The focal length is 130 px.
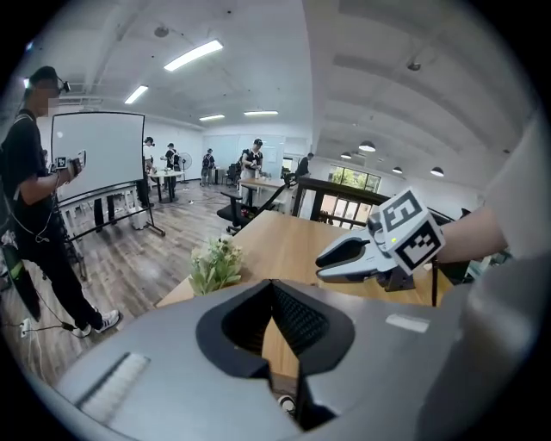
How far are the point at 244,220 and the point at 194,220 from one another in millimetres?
1357

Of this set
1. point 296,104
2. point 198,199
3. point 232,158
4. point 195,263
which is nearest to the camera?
point 195,263

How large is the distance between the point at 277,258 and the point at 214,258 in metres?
0.230

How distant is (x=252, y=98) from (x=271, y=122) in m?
1.282

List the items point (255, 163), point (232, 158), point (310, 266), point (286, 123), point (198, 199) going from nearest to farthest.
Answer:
point (310, 266) → point (255, 163) → point (198, 199) → point (286, 123) → point (232, 158)

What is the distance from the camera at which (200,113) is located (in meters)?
4.559

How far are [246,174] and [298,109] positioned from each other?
12.287 feet

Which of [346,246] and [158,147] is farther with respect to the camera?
[158,147]

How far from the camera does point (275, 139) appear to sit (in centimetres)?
506.0

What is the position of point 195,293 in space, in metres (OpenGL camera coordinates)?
(-0.186, -0.183, -0.265)

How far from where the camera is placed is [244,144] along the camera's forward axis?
17.336ft

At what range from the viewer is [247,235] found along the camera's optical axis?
0.588 m

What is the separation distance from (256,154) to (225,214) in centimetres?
184.4

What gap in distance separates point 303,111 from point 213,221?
5091 millimetres

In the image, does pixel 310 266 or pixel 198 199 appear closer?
pixel 310 266

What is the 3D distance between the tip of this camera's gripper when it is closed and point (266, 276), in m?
0.297

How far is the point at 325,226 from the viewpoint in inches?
31.68

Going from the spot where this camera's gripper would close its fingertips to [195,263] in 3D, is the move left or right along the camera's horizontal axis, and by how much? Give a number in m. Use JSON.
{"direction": "left", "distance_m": 0.216}

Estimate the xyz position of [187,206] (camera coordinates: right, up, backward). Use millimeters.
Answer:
(-2055, 295, -2828)

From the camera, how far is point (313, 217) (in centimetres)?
96.6

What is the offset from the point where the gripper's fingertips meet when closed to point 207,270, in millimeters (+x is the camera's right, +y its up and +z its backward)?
(-168, -74, -179)

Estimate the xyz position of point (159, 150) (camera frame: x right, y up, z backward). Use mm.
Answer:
(-4333, 2637, -3736)

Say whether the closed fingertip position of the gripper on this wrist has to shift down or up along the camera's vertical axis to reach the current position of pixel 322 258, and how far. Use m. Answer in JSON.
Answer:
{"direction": "down", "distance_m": 0.024}

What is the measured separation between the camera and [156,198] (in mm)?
3053

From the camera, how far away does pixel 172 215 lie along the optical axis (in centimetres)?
227.6

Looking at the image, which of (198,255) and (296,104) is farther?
(296,104)

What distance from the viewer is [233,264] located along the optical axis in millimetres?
344
